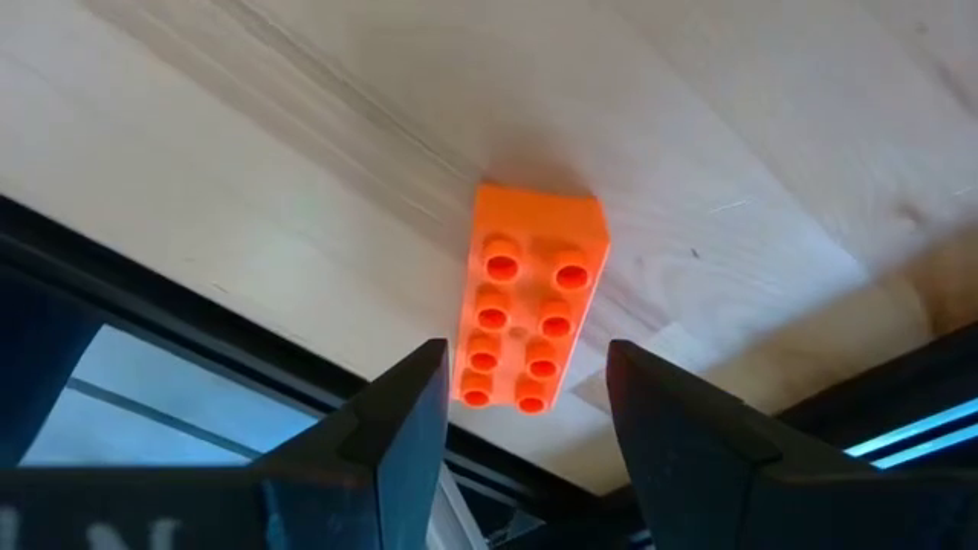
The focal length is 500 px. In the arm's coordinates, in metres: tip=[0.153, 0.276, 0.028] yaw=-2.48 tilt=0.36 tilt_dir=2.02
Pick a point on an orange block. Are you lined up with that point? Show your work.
Orange block: at (538, 249)
Spot straight below the gripper: (539, 280)
Offset right in the image ≈ -0.001 m
Offset up in the image ≈ 0.008 m
Image right, in the arm's axes = (cos(yaw), sin(yaw)) = (cos(-2.48), sin(-2.48)) = (-0.789, -0.614)
Image up, in the arm's axes = (-sin(yaw), cos(yaw)) = (0.614, -0.789)
Move = offset right * image right + offset up * image up = -0.001 * (-0.789, -0.614) + 0.008 * (0.614, -0.789) = (0.006, -0.006) m
New position = tip + move = (0.153, 0.276) + (0.006, -0.006) = (0.159, 0.270) m
Length of the move = sqrt(0.006^2 + (-0.006)^2) = 0.008 m
Lined up (within 0.02 m)? 0.008 < 0.02, so yes
